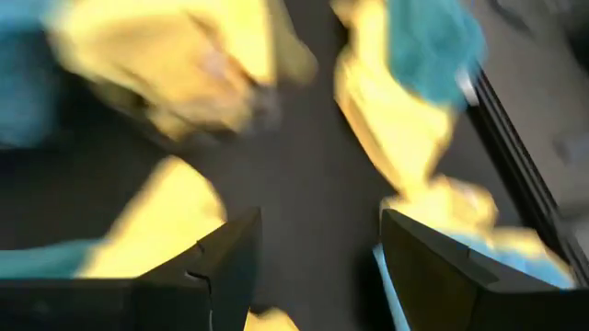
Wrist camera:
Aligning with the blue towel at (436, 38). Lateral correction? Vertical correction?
You'd go 179 mm to the right and 79 mm up.
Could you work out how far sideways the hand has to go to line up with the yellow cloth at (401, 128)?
About 120 mm to the right.
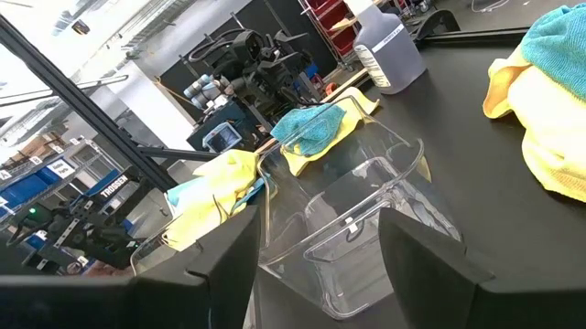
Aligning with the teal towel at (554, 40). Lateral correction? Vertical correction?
You'd go 249 mm to the right and 71 mm up.
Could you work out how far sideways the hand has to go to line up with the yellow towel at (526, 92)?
About 226 mm to the right.
